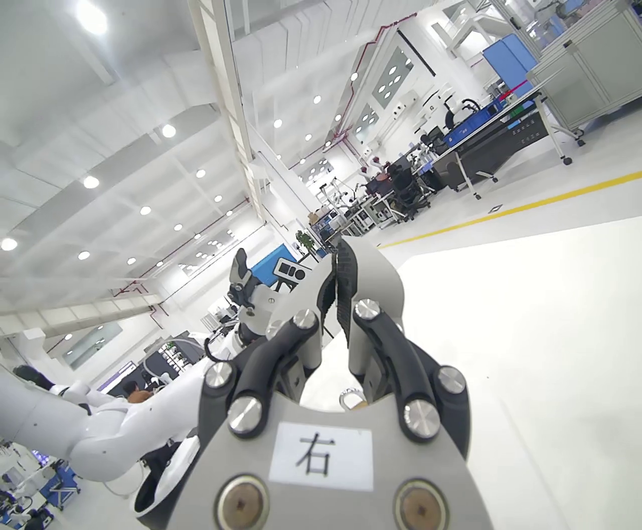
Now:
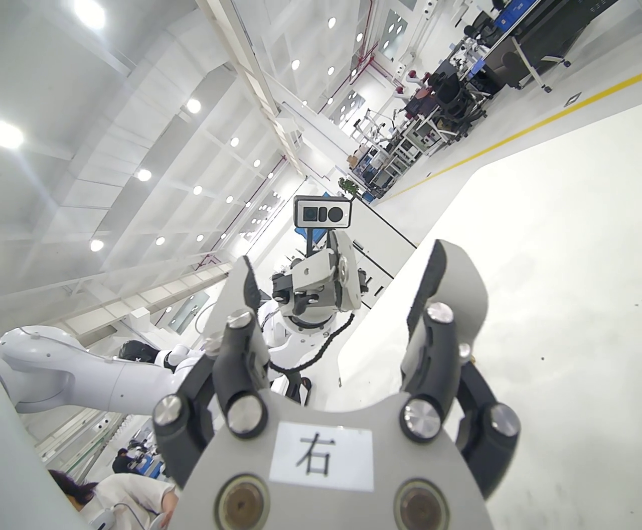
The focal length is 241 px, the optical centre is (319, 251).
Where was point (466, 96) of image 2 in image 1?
[416, 187]
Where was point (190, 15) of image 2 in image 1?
[190, 53]
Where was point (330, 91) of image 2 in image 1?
[304, 153]
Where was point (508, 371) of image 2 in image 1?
hidden
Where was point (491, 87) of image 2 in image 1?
[436, 184]
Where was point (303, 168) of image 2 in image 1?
[264, 213]
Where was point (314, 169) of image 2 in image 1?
[275, 217]
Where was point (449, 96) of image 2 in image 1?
[402, 185]
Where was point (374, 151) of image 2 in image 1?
[334, 214]
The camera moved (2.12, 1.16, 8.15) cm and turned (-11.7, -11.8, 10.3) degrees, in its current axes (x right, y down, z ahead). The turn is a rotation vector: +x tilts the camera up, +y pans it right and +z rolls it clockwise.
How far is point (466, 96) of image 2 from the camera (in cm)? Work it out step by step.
Same point in image 1: (416, 187)
Lens distortion: small
Without the rotation = (416, 187) rotated by (11.7, 11.8, -10.3) degrees = (471, 93)
Parallax in x = 471 - 466 = 5 px, too small to triangulate
Depth: about 377.2 cm
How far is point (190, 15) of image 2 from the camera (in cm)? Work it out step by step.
Same point in image 1: (190, 53)
Lens distortion: too large to triangulate
Depth: about 241.1 cm
